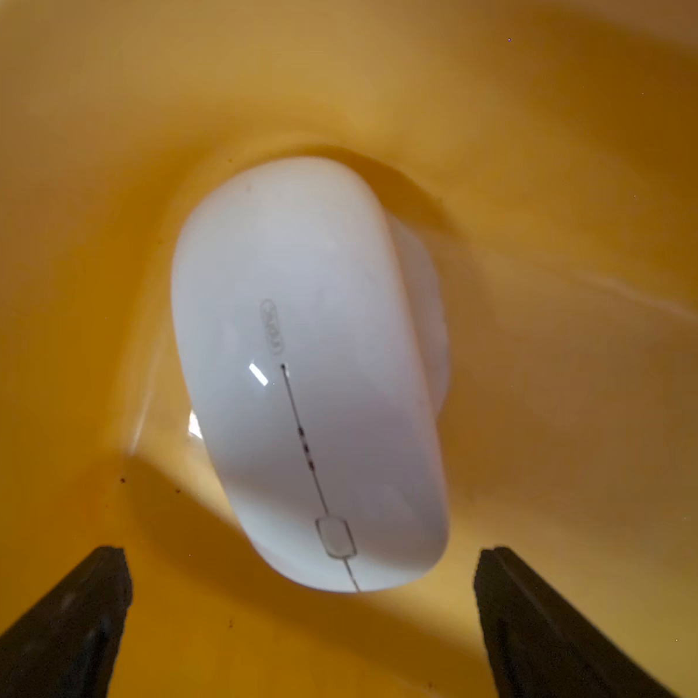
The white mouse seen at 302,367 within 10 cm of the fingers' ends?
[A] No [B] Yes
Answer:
[B]
